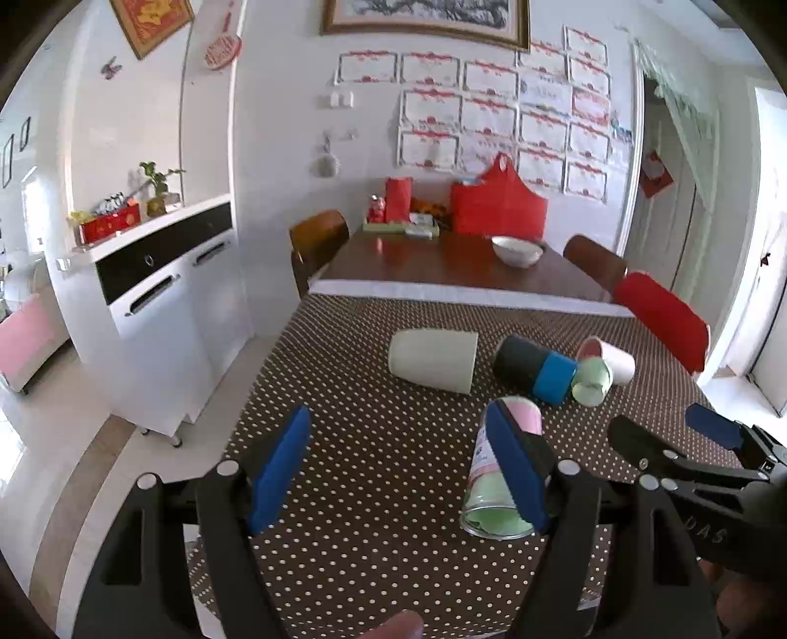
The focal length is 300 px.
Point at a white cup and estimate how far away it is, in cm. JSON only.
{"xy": [436, 358], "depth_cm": 36.6}
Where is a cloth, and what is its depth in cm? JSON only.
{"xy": [367, 540], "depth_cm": 22.2}
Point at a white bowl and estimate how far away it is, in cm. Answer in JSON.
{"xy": [520, 253], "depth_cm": 85.9}
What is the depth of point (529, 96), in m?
1.024
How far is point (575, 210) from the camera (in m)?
1.306
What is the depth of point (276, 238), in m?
1.461
